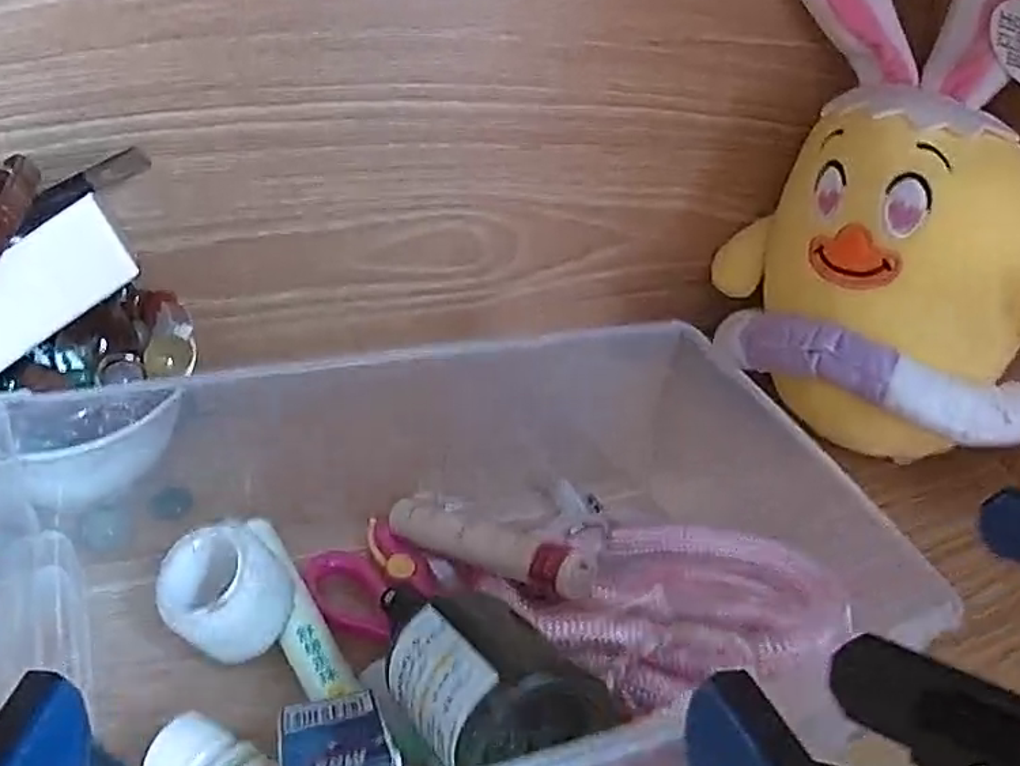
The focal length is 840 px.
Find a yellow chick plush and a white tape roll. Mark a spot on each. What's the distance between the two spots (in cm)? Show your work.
Yellow chick plush: pixel (899, 261), depth ≈ 30.4 cm
White tape roll: pixel (219, 587), depth ≈ 25.7 cm
Gap across the image ≈ 30.0 cm
Depth gap = 30.4 − 25.7 = 4.7 cm
Total distance = √(gap across the image² + depth gap²) = √(30.0² + 4.7²) = 30.4 cm
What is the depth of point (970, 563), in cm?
31.6
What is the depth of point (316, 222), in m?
0.357
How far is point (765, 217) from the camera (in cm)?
42.5
